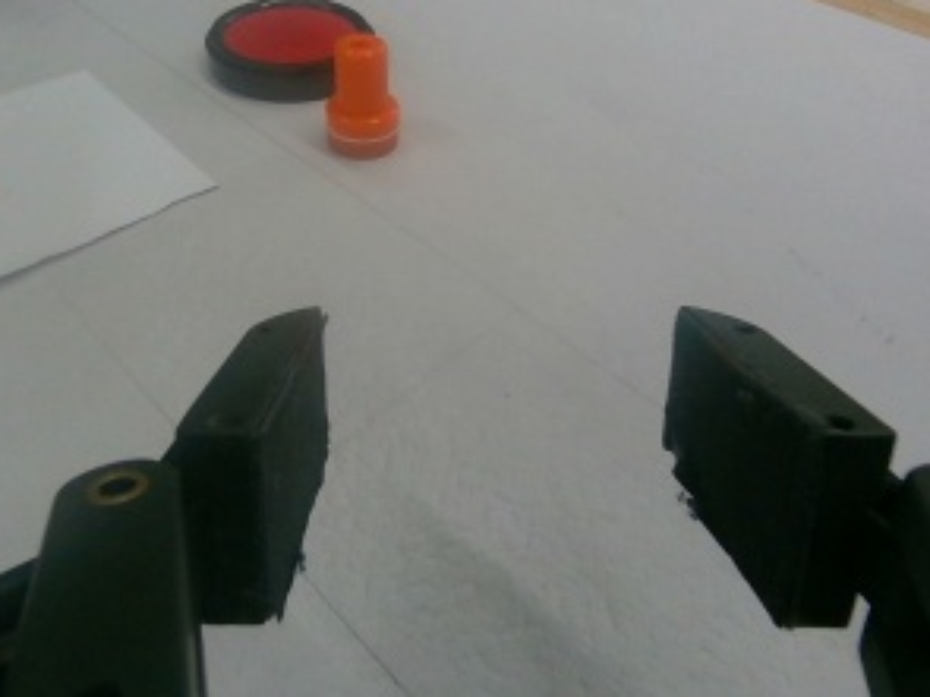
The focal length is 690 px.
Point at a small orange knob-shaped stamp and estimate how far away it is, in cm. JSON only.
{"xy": [360, 105], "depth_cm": 23.4}
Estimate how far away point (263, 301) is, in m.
0.196
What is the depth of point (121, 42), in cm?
29.7
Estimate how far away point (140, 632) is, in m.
0.050
